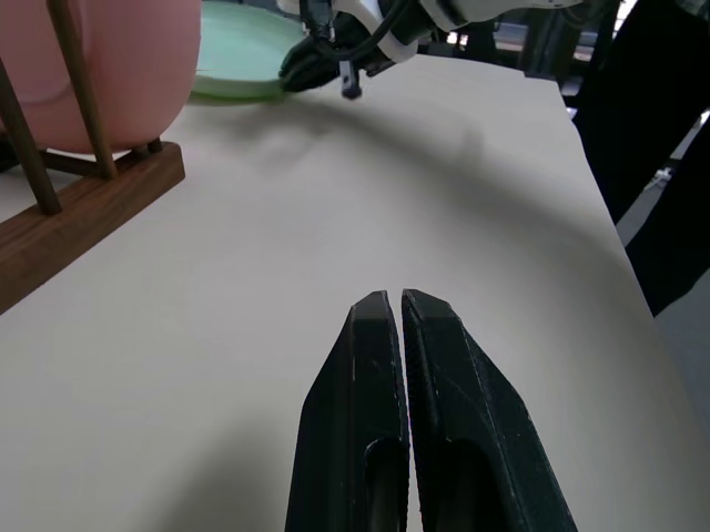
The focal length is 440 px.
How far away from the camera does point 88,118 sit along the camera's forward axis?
20.8cm

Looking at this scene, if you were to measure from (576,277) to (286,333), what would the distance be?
0.504 ft

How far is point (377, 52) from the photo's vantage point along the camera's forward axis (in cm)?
33.8

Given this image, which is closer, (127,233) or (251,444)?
(251,444)

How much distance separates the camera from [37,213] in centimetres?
19.7

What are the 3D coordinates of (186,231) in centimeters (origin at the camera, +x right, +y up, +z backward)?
(-8.7, 1.9, -22.8)

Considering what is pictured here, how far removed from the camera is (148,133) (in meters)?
0.237

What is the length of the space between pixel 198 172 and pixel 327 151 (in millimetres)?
93

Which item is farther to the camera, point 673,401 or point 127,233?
point 127,233

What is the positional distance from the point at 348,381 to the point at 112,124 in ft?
0.710

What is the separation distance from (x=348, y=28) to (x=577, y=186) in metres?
0.204

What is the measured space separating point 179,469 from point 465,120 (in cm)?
37.0

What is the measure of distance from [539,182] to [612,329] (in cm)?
14.7

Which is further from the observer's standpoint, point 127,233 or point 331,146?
point 331,146

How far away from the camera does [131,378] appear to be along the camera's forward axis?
6.03 inches

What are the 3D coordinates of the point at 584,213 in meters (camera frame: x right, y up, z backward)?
(0.151, 0.036, -0.284)

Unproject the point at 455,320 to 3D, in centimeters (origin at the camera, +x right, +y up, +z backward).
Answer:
(1.8, -1.0, -7.9)

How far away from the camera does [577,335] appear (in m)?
0.192

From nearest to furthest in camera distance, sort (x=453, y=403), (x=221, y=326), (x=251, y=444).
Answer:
(x=453, y=403) → (x=251, y=444) → (x=221, y=326)

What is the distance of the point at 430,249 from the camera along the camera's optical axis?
233 mm

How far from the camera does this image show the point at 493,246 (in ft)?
0.791

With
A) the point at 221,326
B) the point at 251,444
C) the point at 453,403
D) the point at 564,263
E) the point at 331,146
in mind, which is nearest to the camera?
the point at 453,403

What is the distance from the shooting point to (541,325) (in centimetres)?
19.5
